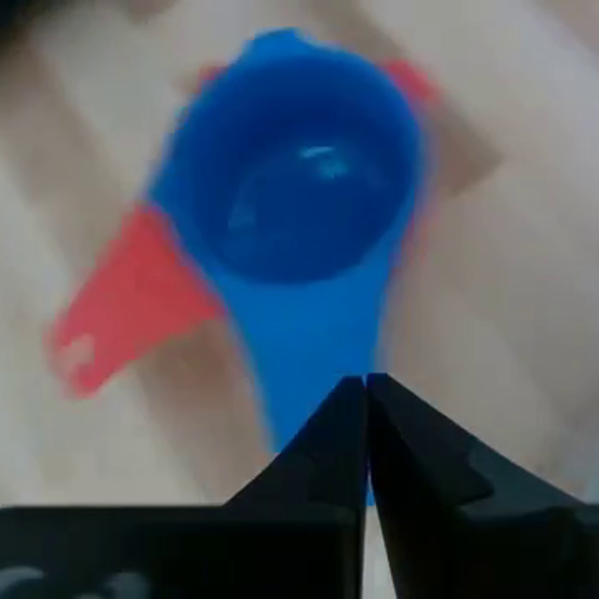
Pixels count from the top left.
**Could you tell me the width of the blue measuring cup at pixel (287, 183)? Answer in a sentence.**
Width-wise, the blue measuring cup at pixel (287, 183) comes in at 70 millimeters.

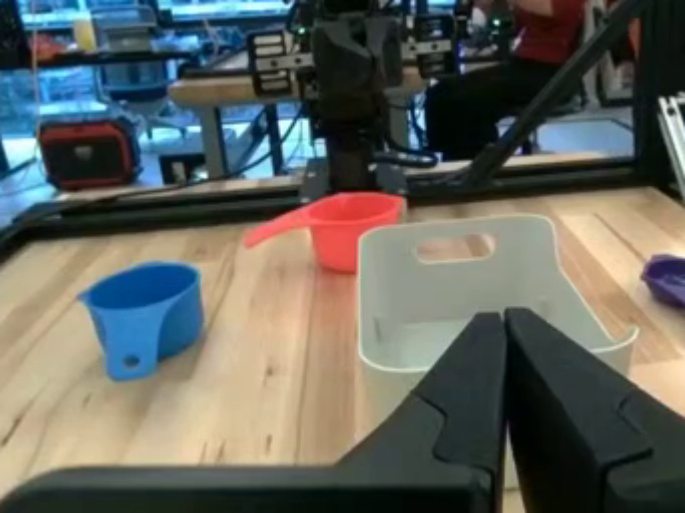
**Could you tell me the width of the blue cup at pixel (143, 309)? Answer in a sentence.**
Width-wise, the blue cup at pixel (143, 309) comes in at 73 millimeters.

